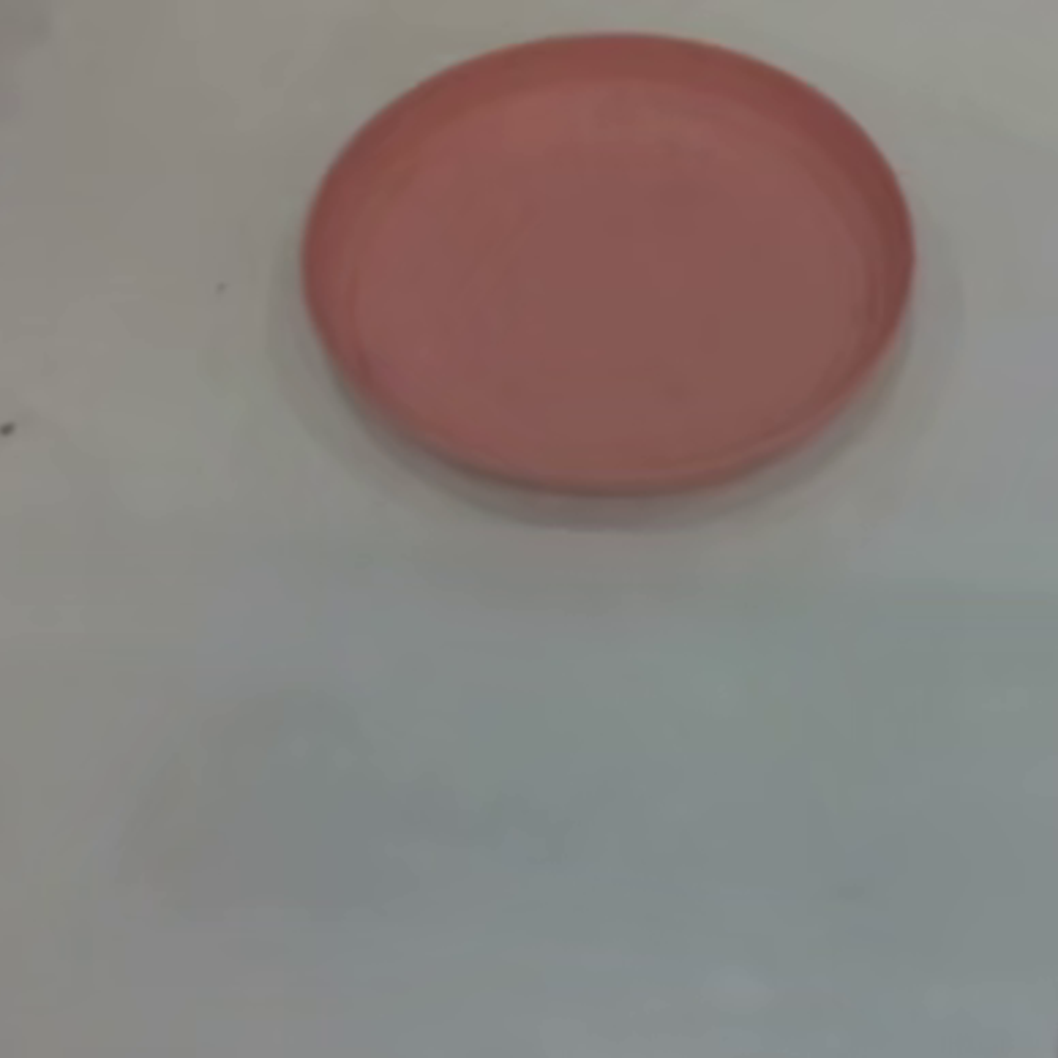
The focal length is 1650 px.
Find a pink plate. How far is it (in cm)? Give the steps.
Position in the image: (606, 260)
Edge pixels: (306, 264), (912, 264)
Size in the image = 912 - 306 = 606 px
Real size ~ 20.4 cm
Distance = focal length * real size / size in the image = 1650 * 20.4 / 606 = 55.5 cm
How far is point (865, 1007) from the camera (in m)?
0.436
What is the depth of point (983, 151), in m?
0.603
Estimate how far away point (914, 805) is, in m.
0.467
